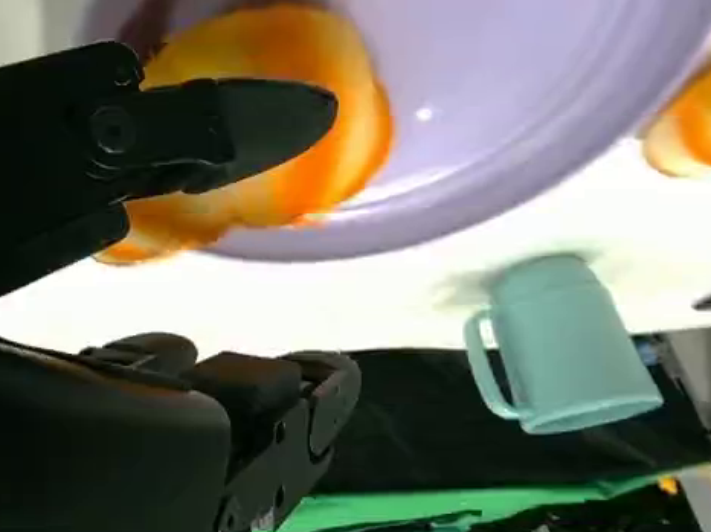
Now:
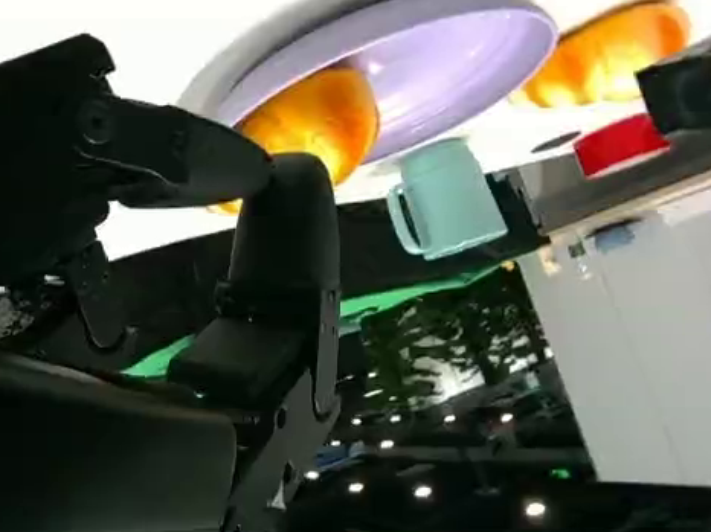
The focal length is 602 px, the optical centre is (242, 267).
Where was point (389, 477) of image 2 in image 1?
out of view
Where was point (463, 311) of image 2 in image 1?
out of view
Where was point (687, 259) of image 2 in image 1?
out of view
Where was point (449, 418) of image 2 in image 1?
out of view
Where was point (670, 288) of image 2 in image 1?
out of view
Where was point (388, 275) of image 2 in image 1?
[497, 470]
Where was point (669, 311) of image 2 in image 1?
out of view
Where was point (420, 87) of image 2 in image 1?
[485, 107]
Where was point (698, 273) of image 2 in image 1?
out of view
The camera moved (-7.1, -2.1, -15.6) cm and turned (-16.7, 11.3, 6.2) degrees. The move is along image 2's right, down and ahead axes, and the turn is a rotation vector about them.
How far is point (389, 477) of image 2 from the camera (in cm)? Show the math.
Same point in image 1: out of view, so can't triangulate
Depth by eye ≈ 563.3 cm
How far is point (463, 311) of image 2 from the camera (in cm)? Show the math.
Same point in image 1: out of view, so can't triangulate
Depth by eye ≈ 410.5 cm
